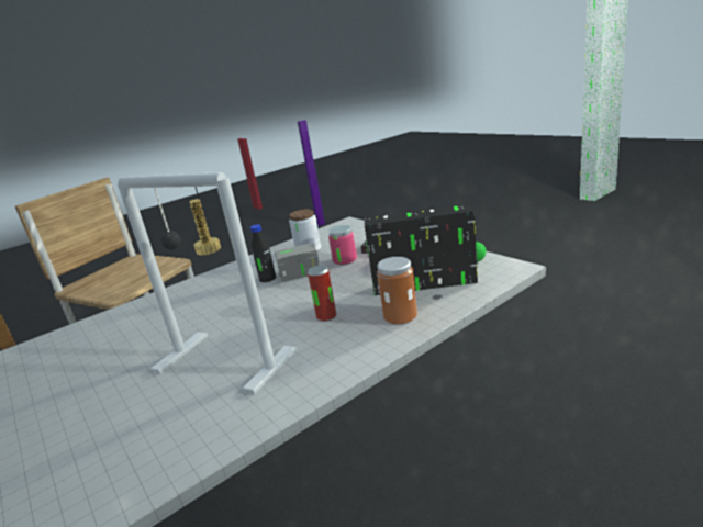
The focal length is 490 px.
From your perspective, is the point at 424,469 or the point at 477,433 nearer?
the point at 424,469

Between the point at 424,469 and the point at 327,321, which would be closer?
the point at 327,321

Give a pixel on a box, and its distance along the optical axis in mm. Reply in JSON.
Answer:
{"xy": [297, 261], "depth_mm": 1462}

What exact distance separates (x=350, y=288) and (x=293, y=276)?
0.678ft

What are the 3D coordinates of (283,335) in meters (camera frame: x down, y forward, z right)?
(0.175, 1.183, -0.164)

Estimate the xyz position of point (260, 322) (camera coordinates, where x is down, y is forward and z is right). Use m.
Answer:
(0.120, 0.995, -0.185)

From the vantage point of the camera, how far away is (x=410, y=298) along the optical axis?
1.126 m

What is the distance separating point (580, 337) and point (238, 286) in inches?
55.44

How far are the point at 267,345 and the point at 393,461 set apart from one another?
77.2cm

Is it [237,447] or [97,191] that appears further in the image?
[97,191]

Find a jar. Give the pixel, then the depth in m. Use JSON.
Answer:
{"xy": [342, 245], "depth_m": 1.495}

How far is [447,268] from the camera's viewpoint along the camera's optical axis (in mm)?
1266

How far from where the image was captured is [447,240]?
1.236m

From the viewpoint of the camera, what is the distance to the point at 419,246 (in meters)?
1.243

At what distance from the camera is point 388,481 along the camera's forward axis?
1485 mm

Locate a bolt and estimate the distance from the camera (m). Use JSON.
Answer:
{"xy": [204, 242], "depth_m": 0.956}

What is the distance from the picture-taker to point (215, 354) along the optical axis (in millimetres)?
1151

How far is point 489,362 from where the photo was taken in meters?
1.944

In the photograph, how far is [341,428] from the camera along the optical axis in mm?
1725

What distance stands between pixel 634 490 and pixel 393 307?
878mm
